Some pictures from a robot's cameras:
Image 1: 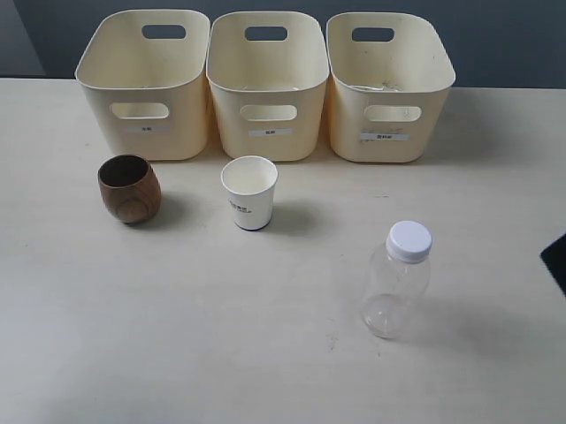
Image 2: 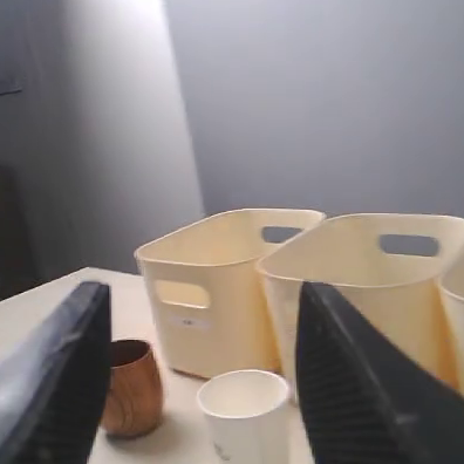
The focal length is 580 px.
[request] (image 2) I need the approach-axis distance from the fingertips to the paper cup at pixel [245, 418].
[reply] 23.6 cm
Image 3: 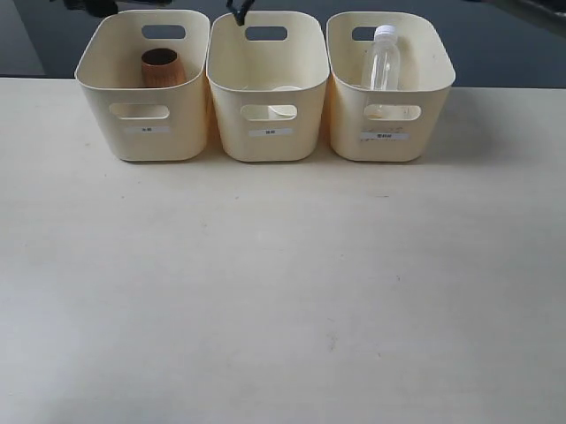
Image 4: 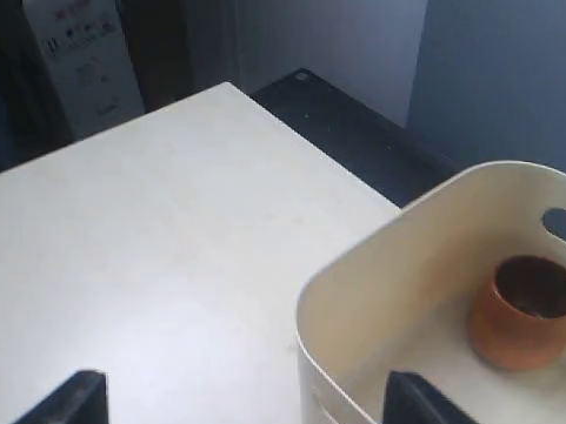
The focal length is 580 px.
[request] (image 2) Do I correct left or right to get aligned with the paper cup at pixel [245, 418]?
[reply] Right
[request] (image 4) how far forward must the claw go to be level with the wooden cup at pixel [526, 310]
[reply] 29.8 cm
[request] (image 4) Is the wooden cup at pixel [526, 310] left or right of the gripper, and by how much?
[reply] Right: 21.3 cm
